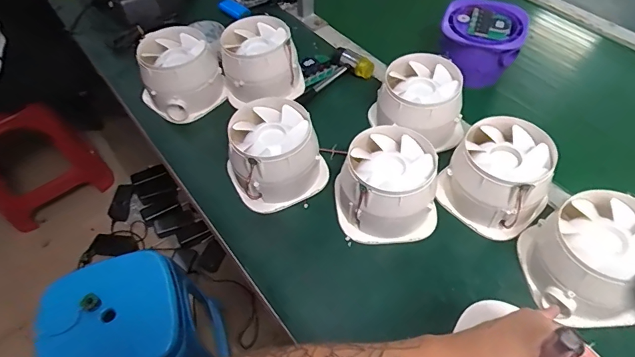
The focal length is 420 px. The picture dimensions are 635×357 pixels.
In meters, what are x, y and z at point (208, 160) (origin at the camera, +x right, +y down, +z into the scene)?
(-0.182, -0.031, 0.710)

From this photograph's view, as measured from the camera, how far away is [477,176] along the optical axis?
1.753ft

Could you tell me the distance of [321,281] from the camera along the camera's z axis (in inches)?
21.35

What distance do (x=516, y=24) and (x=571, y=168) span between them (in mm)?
272

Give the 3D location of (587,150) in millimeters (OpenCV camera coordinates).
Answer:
(469, -49, 738)

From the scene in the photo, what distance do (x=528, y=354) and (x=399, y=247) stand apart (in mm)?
260

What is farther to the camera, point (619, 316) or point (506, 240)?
point (506, 240)

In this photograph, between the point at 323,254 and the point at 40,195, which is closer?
the point at 323,254

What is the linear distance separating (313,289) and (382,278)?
0.089m

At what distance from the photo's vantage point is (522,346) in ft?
1.036

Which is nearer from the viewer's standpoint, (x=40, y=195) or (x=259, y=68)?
(x=259, y=68)

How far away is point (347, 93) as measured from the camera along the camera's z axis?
2.408 ft

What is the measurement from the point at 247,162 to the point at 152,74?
0.236 m

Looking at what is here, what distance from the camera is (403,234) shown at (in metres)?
0.571

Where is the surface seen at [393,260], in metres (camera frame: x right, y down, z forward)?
(0.099, 0.107, 0.554)

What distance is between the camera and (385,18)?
1.208 metres

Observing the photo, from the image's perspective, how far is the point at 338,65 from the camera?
76.1 cm

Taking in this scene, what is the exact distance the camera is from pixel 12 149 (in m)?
1.279

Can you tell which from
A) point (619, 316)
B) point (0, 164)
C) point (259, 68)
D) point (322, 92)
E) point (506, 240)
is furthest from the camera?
point (0, 164)

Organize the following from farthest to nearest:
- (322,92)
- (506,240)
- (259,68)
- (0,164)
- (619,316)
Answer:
(0,164) > (322,92) > (259,68) > (506,240) > (619,316)

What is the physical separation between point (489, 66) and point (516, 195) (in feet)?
0.915

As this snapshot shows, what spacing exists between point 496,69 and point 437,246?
33.6cm

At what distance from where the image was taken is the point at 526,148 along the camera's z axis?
1.832 ft
